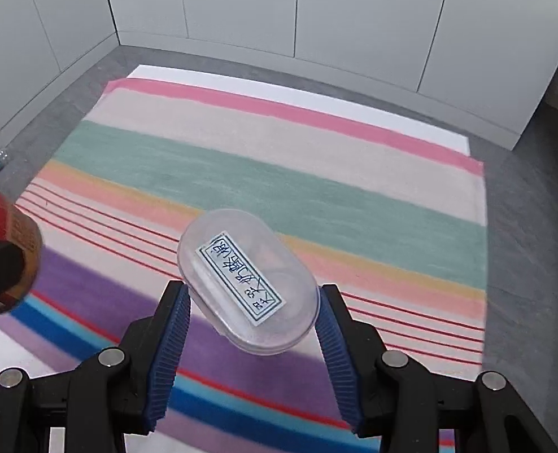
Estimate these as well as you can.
Give me the depth of the white label @ (247, 282). I need it in millimeters. Use a full sentence.
Answer: The camera is separated from the white label @ (247, 282) by 114 millimeters.
The cloth @ (275, 186) or the point at (306, 100): which one is nearer the camera? Use a full sentence.
Answer: The nearer to the camera, of the cloth @ (275, 186) and the point at (306, 100), is the cloth @ (275, 186).
Measure the white label @ (247, 282) to the cloth @ (275, 186), straight line. I need it in millimeters. Use a full sentence.
Answer: The direct distance between the white label @ (247, 282) and the cloth @ (275, 186) works out to 273 millimeters.
